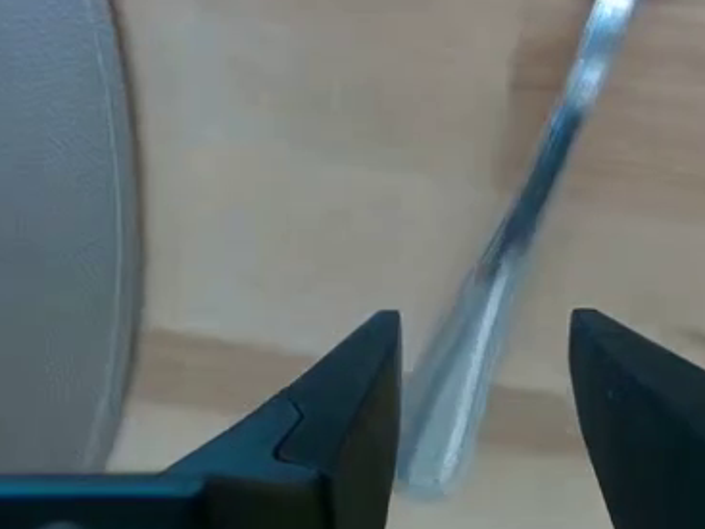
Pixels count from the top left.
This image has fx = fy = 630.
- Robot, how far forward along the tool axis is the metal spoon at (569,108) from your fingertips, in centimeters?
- 3.5 cm
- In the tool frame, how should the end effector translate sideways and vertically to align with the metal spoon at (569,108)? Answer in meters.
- right 0.016 m / up 0.035 m
